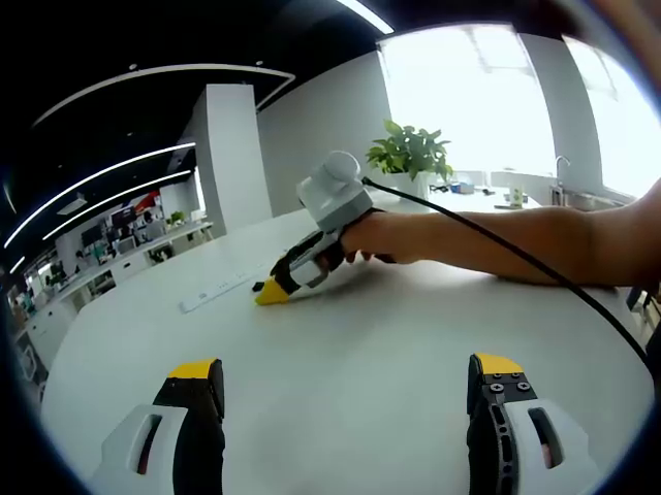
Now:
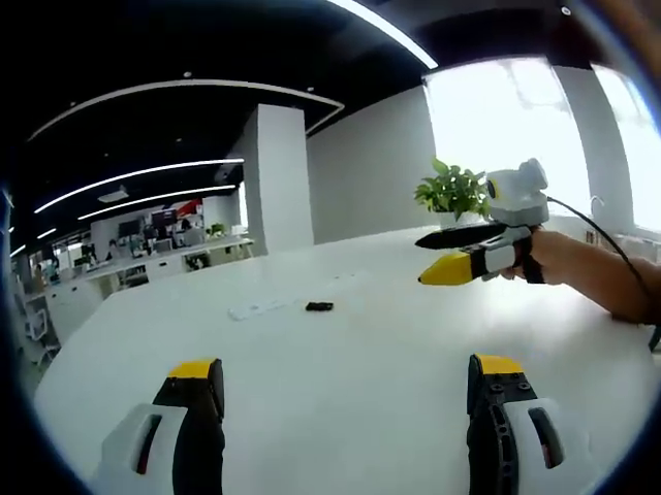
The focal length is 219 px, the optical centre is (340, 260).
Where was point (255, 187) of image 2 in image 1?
[209, 169]
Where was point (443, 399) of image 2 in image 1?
[395, 383]
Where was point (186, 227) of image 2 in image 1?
[148, 220]
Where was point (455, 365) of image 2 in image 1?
[409, 341]
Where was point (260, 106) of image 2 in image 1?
[208, 87]
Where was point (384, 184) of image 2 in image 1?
[339, 150]
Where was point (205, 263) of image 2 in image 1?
[168, 254]
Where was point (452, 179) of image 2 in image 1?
[406, 140]
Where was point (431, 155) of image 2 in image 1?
[386, 119]
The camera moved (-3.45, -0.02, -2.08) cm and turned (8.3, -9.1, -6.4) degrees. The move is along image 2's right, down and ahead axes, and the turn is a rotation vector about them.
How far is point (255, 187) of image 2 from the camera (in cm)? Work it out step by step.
In image 1: (209, 169)
Lens distortion: too large to triangulate
Estimated depth: about 245.0 cm
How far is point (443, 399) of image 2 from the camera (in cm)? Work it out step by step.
In image 1: (395, 383)
Lens distortion: too large to triangulate
Estimated depth: about 13.4 cm
